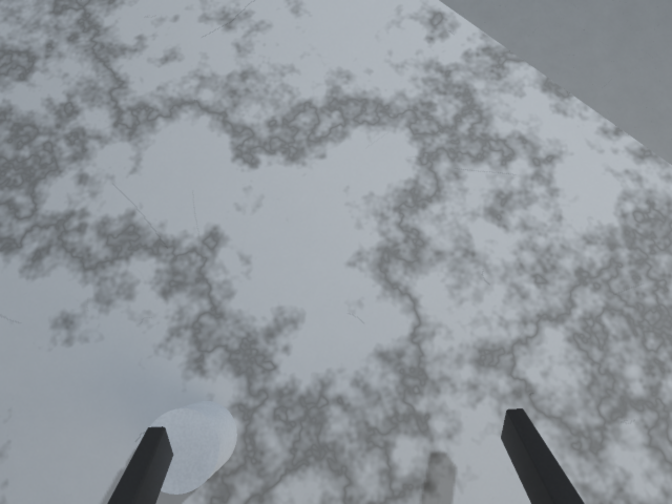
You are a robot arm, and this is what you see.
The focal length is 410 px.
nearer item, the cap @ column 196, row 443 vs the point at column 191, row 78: The cap @ column 196, row 443.
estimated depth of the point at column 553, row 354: 0.147 m.
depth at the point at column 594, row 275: 0.154 m.
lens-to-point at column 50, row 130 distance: 0.170 m.
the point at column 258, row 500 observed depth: 0.135 m.
